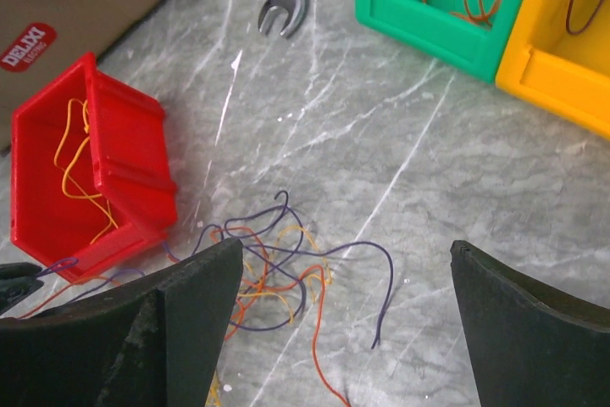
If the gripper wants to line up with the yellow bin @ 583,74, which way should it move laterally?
right
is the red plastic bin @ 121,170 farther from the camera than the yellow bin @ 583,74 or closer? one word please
farther
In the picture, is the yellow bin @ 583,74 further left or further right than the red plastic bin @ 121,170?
right
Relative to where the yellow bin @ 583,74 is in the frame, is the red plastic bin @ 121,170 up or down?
down
